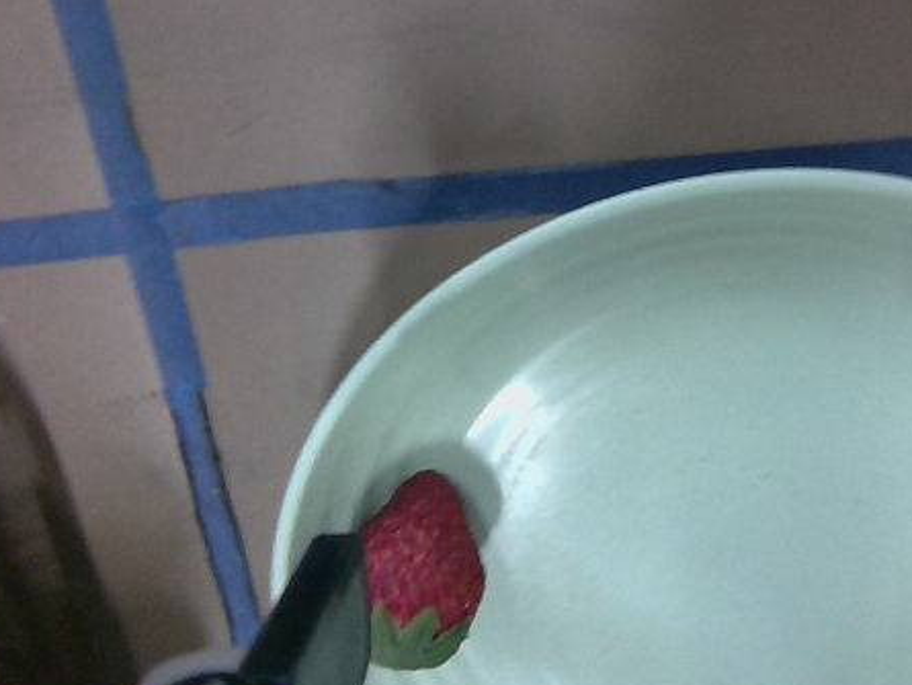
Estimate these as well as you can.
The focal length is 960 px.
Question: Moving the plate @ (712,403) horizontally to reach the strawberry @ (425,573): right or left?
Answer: left

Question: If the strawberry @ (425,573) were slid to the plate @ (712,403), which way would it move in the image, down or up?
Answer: up

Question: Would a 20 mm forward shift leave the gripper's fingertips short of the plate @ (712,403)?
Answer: Yes

